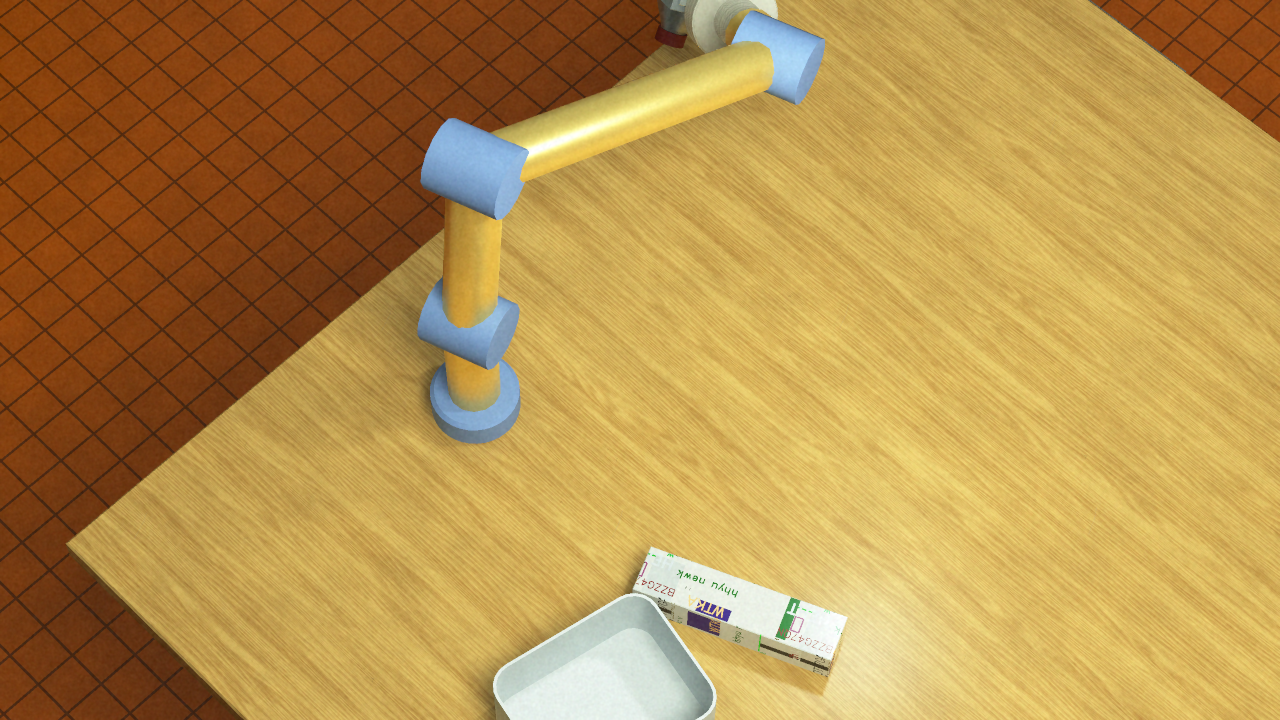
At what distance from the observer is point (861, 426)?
2.603 m

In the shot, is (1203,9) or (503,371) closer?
(503,371)

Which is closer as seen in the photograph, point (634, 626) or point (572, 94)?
point (634, 626)

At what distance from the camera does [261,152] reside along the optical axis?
12.386 feet

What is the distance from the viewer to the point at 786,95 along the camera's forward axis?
2.455 metres

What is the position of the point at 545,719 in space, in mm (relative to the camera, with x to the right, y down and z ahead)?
(-84, 321, 2453)

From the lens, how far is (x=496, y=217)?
7.509 ft

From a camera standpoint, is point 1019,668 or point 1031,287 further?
point 1031,287

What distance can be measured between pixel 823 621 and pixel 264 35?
1.715 metres

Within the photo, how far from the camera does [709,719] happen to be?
2395mm

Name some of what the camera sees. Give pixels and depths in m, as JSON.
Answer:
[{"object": "box", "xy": [742, 611], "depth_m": 2.466}]

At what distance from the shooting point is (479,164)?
2267 mm

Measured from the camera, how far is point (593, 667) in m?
2.478

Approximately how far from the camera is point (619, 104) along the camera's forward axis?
235.4 cm

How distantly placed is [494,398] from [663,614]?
28.0 centimetres

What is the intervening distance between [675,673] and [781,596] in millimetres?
118

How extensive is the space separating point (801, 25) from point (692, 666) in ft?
2.455

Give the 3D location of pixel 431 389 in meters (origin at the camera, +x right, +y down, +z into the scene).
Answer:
(-0.196, 0.028, 2.580)
